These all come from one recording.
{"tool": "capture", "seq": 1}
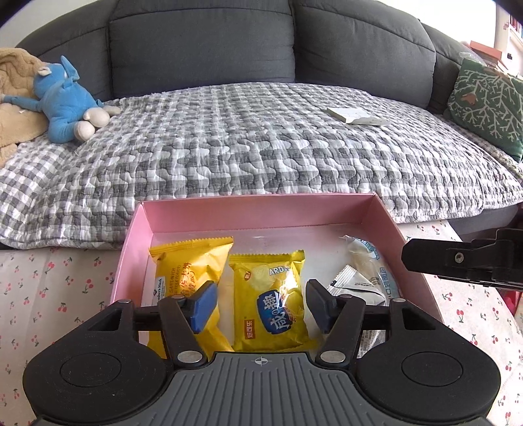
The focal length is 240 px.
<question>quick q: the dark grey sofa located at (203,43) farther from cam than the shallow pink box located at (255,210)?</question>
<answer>Yes</answer>
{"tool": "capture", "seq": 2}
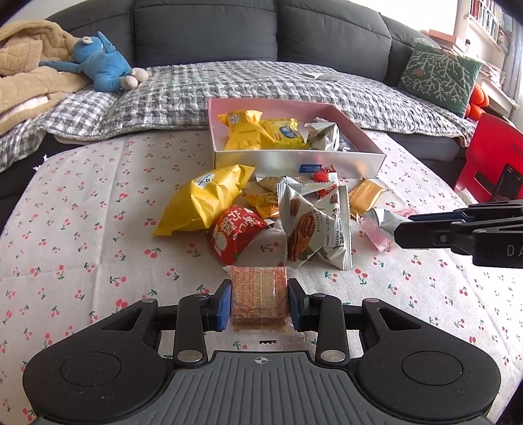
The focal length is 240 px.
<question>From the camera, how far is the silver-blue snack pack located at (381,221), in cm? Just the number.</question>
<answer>16.6</answer>
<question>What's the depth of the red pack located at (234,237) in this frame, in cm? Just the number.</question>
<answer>21.1</answer>
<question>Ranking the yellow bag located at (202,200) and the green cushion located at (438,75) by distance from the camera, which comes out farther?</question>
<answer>green cushion</answer>
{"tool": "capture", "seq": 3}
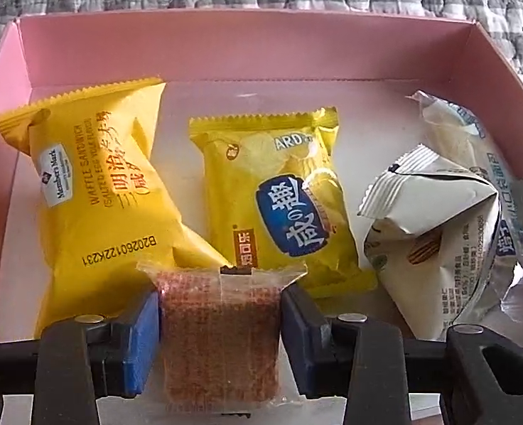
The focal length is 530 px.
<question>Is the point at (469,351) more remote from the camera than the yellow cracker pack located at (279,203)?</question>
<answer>No</answer>
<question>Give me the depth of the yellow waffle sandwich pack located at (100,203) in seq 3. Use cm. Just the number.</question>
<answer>16.7</answer>
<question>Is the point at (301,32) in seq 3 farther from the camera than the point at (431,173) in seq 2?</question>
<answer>No</answer>
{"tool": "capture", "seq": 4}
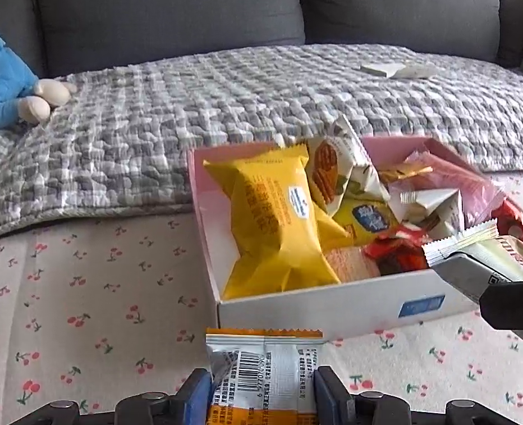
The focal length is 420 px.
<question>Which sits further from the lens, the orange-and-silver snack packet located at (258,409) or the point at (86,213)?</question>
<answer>point at (86,213)</answer>
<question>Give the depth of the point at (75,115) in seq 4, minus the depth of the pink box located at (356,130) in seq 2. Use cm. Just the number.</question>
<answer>10.5</answer>
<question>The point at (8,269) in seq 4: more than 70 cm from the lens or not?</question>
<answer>No</answer>
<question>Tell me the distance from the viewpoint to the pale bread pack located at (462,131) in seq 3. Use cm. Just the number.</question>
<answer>23.4</answer>
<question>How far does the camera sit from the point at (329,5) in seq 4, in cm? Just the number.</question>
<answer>86.8</answer>
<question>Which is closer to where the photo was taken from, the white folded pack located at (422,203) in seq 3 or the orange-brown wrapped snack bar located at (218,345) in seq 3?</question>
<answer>orange-brown wrapped snack bar</answer>
